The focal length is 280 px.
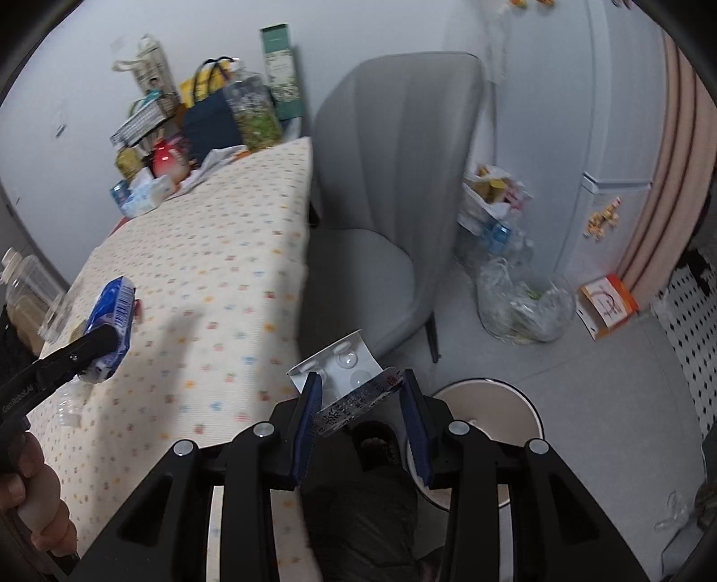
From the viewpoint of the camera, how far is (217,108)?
46.2 cm

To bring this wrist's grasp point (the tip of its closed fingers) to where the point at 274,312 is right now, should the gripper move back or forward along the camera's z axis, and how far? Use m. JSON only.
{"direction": "forward", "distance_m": 0.092}

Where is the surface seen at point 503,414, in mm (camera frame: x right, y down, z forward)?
(289, 215, 468)

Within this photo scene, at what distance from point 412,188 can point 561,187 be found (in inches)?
22.48

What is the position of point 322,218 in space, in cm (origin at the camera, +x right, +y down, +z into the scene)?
(-10.5, -26.1, 77.6)

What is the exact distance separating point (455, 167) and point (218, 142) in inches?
22.21

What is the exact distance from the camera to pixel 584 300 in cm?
83.8

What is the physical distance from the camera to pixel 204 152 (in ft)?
1.773

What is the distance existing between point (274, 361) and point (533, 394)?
905 millimetres

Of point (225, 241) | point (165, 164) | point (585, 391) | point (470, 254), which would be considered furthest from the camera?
point (470, 254)

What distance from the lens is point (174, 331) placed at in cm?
21.8

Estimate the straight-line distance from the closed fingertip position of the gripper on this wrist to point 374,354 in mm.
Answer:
397

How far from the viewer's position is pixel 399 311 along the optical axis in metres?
0.550

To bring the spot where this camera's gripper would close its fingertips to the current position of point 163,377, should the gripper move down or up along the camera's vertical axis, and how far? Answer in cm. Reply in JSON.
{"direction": "down", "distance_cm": 2.4}

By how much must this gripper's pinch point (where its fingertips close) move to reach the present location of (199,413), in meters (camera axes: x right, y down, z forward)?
(-0.114, 0.039, 0.033)

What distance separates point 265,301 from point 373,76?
1.928 ft

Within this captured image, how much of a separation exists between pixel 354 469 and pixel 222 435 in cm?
75.6

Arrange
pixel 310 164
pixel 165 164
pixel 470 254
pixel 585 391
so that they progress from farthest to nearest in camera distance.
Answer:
pixel 470 254, pixel 585 391, pixel 165 164, pixel 310 164

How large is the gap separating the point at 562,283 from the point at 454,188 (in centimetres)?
61.6

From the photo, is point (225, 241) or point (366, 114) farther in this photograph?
point (366, 114)

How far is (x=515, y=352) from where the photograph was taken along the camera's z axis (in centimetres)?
87.8

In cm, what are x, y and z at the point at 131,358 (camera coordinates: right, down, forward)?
(-23.6, 5.4, 21.0)

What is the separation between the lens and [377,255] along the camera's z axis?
0.666 m

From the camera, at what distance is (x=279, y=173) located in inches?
15.45

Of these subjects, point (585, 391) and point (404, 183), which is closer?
point (404, 183)

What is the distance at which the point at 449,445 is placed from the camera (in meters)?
0.072

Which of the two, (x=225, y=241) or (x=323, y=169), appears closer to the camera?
(x=225, y=241)
